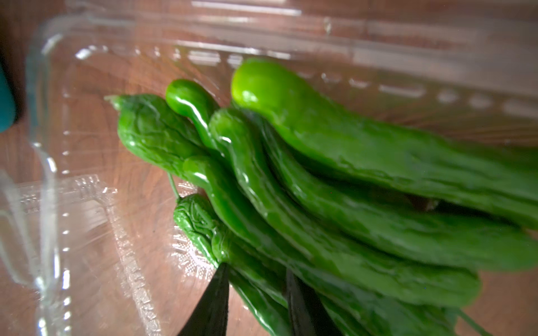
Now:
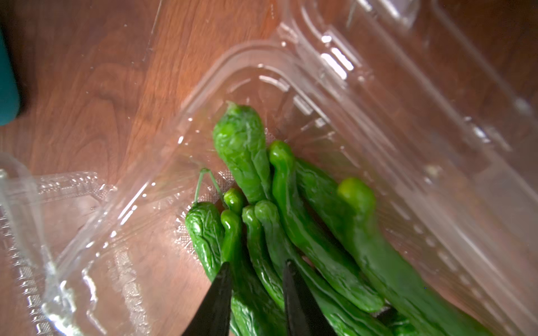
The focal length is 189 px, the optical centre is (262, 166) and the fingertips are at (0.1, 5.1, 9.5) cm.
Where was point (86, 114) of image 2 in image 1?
[76, 112]
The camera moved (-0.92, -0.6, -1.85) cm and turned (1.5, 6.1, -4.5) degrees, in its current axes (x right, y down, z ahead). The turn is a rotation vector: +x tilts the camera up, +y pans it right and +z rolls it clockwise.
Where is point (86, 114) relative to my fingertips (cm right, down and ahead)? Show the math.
Match in image 1: (76, 112)
Lens distortion: small
Corrected for the turn = (76, 112) rotated by (-1.5, -6.1, 4.5) degrees = (39, 94)
Parallax in x = 39 - 86 = -47 px
Pixels from centre = 39 - 262 = -223 px
Depth = (focal length * move right - pixels from centre * move ahead) / parallax = (189 * (-0.92) - (-223) * (-1.85)) / (-47) = (-173.88 - 412.55) / (-47) = -586.43 / (-47) = 12.5 cm
Right of the camera ~ -11.7 cm
Down from the camera ~ -3.2 cm
From the fingertips = (right, down, depth) - fingertips = (-11.7, -3.2, 12.5) - (0.1, 5.1, 9.5) = (-11.8, -8.3, 3.0) cm
Between the fingers? no
